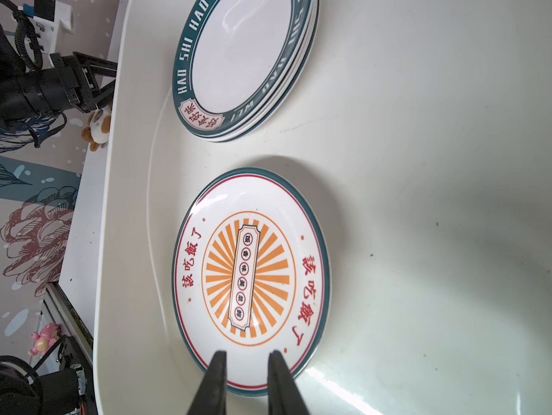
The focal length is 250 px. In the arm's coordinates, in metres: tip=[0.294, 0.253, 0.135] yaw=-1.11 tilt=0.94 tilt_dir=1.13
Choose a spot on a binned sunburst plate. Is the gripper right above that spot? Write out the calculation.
Binned sunburst plate: pixel (250, 278)
Spot straight below the gripper: (344, 322)
Offset right in the picture ≈ -0.077 m
Offset up in the picture ≈ 0.028 m
Picture right, in the arm's axes = (cos(yaw), sin(yaw)) = (cos(-1.11), sin(-1.11)) = (0.445, -0.896)
Picture up, in the arm's axes = (-sin(yaw), cos(yaw)) = (0.896, 0.445)
Move = offset right × picture right + offset up × picture up = -0.077 × (0.445, -0.896) + 0.028 × (0.896, 0.445) = (-0.009, 0.081) m
New position = tip + move = (0.294, 0.253) + (-0.009, 0.081) = (0.285, 0.334) m
Distance to move = √((-0.009)² + 0.081²) = 0.081 m
Lined up (within 0.02 m)? 0.081 ≥ 0.02, so no
